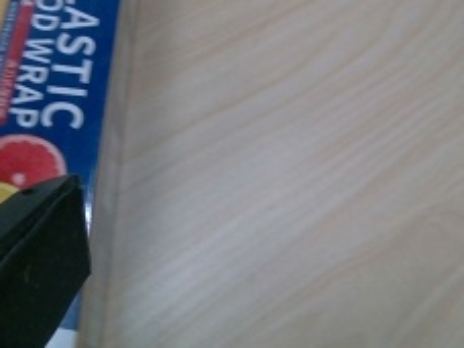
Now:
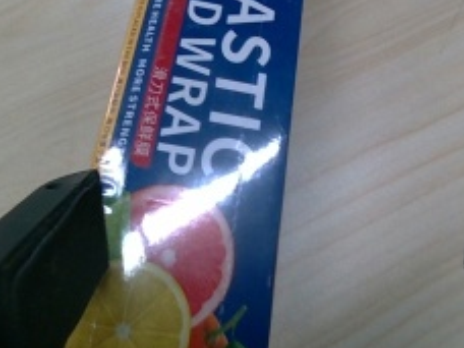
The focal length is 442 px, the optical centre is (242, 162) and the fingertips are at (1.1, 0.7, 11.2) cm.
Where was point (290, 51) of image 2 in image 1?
[107, 44]
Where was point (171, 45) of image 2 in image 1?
[20, 45]
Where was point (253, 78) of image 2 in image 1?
[81, 63]
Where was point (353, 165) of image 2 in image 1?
[186, 132]
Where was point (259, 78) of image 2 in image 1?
[85, 63]
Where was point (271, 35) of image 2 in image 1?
[96, 35]
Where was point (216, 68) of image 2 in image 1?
[54, 58]
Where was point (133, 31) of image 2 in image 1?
out of view
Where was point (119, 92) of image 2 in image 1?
out of view
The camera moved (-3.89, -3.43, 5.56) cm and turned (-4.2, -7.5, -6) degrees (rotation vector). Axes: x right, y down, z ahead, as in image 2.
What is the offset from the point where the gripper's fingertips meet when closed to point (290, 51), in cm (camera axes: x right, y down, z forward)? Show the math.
Match in image 1: (107, 44)
Lens distortion: small
With the camera's turn undone = (107, 44) rotated by (4.2, 7.5, 6) degrees = (180, 2)
Parallax in x = 180 - 290 = -110 px
Pixels from centre = 180 - 242 = -62 px
Depth = (focal length · move right - pixels from centre · move ahead) / parallax = (442 · (-3.89) - (-62) · 5.56) / (-110) = (-1719.38 - (-344.72)) / (-110) = -1374.66 / (-110) = 12.5 cm
Right of the camera = (x - centre x) · depth / focal length = (290 - 242) · 12.5 / 442 = 1.4 cm
Down from the camera = (y - centre y) · depth / focal length = (51 - 162) · 12.5 / 442 = -3.1 cm
From the fingertips = (right, down, depth) - fingertips = (1.4, -3.1, 12.5) - (1.1, 0.7, 11.2) = (0.3, -3.8, 1.3) cm
If I closed now, would that point be between the fingertips? no
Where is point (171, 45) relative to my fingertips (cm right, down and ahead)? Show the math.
Match in image 1: (20, 45)
Lens distortion: small
With the camera's turn undone = (20, 45) rotated by (4.2, 7.5, 6) degrees = (98, -2)
Parallax in x = 98 - 171 = -73 px
Pixels from centre = 98 - 242 = -144 px
Depth = (focal length · move right - pixels from centre · move ahead) / parallax = (442 · (-3.89) - (-144) · 5.56) / (-73) = (-1719.38 - (-800.64)) / (-73) = -918.74 / (-73) = 12.6 cm
Right of the camera = (x - centre x) · depth / focal length = (171 - 242) · 12.6 / 442 = -2.0 cm
Down from the camera = (y - centre y) · depth / focal length = (45 - 162) · 12.6 / 442 = -3.3 cm
From the fingertips = (right, down, depth) - fingertips = (-2.0, -3.3, 12.6) - (1.1, 0.7, 11.2) = (-3.1, -4.0, 1.4) cm
If I closed now, would that point be between the fingertips? no
